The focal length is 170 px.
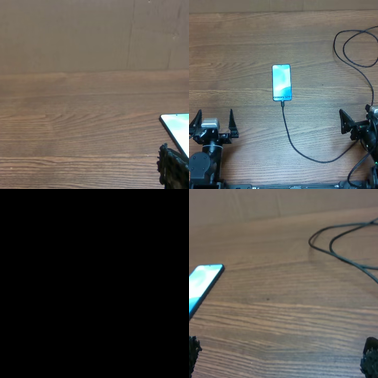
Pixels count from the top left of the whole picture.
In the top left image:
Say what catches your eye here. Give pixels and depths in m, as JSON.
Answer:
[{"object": "brown wall", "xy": [68, 31], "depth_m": 0.555}]

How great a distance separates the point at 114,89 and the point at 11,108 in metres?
0.286

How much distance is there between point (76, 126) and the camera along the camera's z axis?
36.5cm

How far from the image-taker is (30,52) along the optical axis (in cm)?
57.7

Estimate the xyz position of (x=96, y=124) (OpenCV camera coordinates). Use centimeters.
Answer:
(0.4, 6.5, 37.2)

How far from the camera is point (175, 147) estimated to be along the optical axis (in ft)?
1.055

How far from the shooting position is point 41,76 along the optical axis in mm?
590

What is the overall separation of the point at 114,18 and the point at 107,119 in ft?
1.118

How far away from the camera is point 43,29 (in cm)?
54.6

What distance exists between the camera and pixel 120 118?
1.279 ft

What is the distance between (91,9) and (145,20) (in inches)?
6.89

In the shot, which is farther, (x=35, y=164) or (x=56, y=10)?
(x=56, y=10)

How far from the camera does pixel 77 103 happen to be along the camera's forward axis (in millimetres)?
444

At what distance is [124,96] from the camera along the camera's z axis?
47.5 centimetres

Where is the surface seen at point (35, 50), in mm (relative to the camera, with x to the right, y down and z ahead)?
(-205, -154, 575)

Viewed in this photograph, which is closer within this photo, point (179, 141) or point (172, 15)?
point (179, 141)

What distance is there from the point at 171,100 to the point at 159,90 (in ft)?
0.176

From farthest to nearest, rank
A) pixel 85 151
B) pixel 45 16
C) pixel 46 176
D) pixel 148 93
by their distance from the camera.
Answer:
1. pixel 45 16
2. pixel 148 93
3. pixel 85 151
4. pixel 46 176
